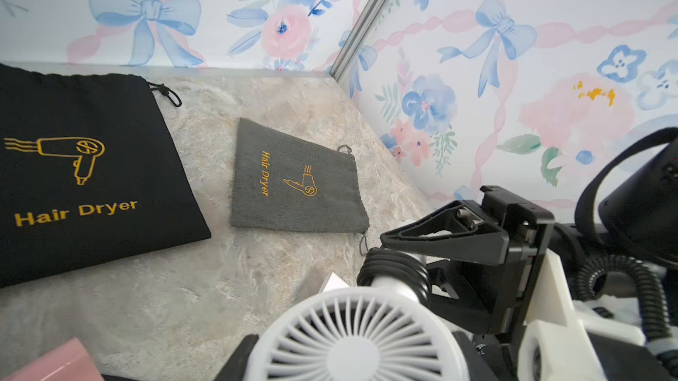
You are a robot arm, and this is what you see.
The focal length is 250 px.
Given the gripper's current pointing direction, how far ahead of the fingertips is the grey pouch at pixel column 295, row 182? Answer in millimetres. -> Around 373mm to go.
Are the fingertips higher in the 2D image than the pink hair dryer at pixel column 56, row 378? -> Yes.
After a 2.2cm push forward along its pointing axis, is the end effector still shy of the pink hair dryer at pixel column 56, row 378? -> Yes.
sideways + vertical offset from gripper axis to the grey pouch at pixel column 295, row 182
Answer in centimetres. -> Move the gripper 10.9cm left and 9.6cm down.
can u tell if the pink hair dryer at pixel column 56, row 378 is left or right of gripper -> left
